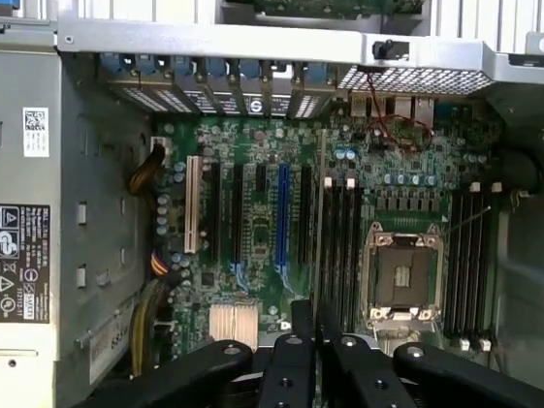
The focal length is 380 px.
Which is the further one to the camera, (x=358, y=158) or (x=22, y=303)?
(x=358, y=158)

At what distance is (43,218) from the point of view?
0.205m

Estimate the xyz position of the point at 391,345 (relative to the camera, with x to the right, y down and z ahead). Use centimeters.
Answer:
(11.3, 13.4, 35.6)

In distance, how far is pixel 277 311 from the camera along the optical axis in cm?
35.2

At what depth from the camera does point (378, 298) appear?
0.354m

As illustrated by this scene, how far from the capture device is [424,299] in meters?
0.356

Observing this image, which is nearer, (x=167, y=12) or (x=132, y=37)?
(x=132, y=37)

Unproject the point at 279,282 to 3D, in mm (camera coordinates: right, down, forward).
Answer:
(7, 72, 351)

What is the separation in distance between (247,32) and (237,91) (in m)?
0.065

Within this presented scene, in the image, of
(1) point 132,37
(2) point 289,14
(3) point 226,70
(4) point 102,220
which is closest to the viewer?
(1) point 132,37

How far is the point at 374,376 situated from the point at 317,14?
33.2cm

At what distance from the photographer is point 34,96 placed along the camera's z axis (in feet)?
0.659

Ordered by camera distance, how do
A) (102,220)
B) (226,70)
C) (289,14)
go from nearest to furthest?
(226,70) → (102,220) → (289,14)

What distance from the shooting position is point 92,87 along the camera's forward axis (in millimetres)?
235

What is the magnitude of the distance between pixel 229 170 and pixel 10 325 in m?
0.200

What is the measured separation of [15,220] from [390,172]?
0.951 feet

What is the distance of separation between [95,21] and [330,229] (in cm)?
24.2

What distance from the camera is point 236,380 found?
0.097 m

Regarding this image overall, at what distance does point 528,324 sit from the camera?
1.030 ft

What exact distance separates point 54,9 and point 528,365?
528 millimetres

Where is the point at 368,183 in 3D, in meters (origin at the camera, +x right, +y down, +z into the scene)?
(0.090, -0.019, 0.352)

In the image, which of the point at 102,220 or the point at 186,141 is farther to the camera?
the point at 186,141

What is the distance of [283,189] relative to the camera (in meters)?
0.350
